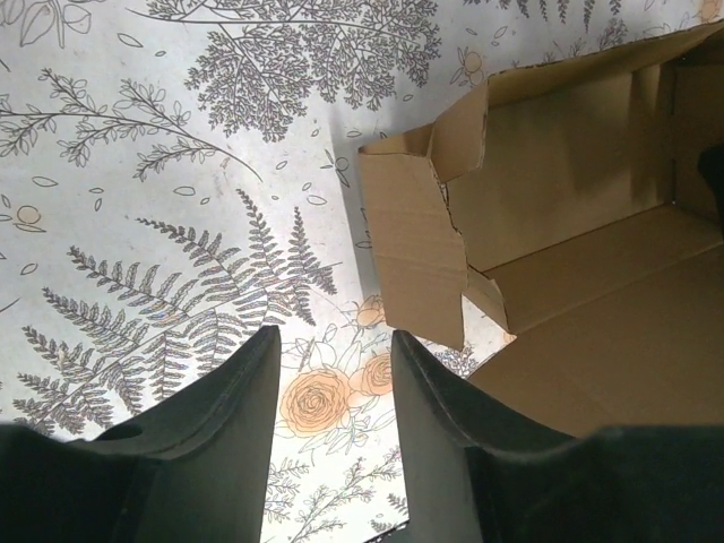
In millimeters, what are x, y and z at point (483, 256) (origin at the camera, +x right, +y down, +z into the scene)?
(70, -9, 284)

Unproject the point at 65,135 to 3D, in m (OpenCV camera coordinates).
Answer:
(-0.113, -0.052, 0.179)

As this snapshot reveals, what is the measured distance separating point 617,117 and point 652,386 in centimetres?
16.6

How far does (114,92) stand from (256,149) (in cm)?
5.9

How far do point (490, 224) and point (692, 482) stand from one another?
0.256 meters

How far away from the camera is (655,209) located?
1.063 feet

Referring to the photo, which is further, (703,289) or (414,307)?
(703,289)

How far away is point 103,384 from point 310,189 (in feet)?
0.418

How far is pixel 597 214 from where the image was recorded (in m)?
0.310

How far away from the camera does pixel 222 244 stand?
21.7 centimetres

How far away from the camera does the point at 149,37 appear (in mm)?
183

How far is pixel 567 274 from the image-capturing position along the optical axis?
0.918 feet

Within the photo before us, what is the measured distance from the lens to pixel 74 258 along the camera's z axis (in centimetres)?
19.1

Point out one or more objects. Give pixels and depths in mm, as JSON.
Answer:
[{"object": "cloth", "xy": [333, 373], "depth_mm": 261}, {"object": "box", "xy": [586, 215], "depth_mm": 307}]

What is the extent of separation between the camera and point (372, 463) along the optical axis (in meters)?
0.291

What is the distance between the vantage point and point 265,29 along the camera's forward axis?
0.658 feet

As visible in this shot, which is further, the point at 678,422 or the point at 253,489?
the point at 678,422
